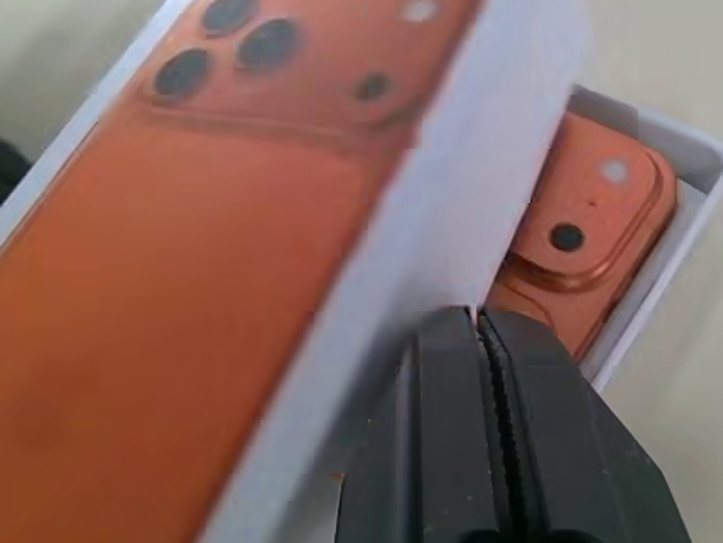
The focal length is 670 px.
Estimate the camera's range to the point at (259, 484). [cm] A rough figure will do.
Roughly 8 cm

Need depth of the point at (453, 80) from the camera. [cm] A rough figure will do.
Roughly 10 cm

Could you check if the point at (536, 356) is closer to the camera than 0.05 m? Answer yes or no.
No

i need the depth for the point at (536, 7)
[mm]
Roughly 107 mm

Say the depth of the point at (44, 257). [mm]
Roughly 121 mm

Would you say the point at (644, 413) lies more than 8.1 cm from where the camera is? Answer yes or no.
Yes

